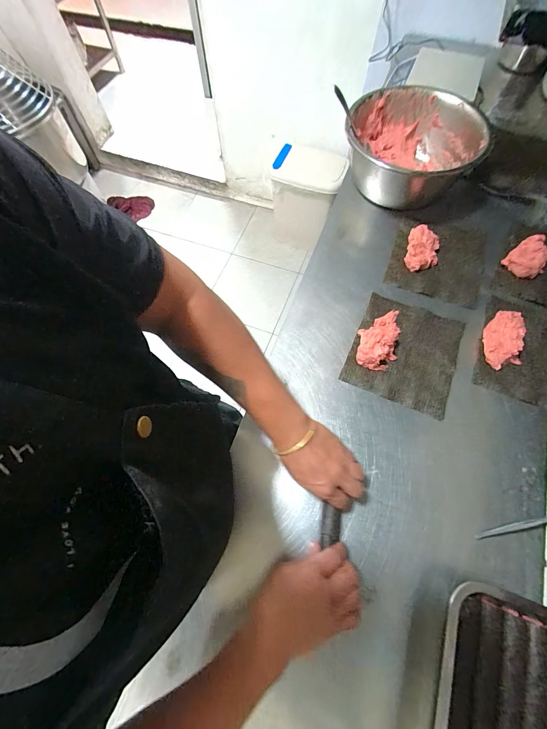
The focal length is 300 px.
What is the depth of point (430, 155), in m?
0.617
